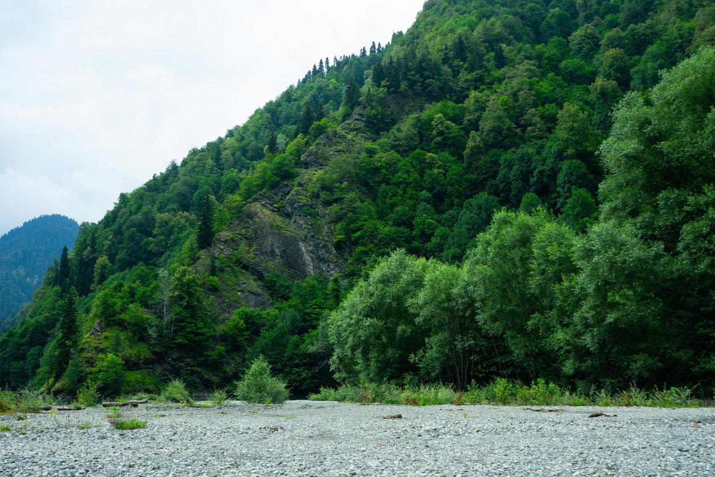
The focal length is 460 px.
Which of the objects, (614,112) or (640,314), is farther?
(614,112)

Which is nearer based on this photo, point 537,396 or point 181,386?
point 537,396

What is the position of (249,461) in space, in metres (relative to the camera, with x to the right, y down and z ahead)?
(-2.81, 5.78, 11.95)

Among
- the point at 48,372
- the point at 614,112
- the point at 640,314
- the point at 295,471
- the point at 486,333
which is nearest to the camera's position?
the point at 295,471

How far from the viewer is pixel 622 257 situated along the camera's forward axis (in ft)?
75.0

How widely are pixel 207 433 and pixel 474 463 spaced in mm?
11231

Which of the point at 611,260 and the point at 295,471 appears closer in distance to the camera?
the point at 295,471

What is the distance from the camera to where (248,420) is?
23.2 m

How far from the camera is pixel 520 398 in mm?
25984

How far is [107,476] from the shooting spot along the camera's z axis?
34.2 feet

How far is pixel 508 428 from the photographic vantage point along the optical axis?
15.1 meters

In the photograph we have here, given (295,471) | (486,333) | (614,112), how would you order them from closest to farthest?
1. (295,471)
2. (614,112)
3. (486,333)

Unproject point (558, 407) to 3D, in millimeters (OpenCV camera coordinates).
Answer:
(9399, 7927, 22097)

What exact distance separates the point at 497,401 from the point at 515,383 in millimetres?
4484

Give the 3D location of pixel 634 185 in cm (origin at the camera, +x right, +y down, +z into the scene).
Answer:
(1572, -303, 2684)

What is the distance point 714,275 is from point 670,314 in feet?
8.61

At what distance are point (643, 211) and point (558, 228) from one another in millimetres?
5761

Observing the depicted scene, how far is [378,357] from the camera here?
41845mm

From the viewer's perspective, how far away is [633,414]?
16.9m

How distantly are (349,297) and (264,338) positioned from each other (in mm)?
30855

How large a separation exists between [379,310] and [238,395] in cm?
1457

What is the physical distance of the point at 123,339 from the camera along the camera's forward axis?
65153 mm

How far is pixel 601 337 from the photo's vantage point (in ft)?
77.9
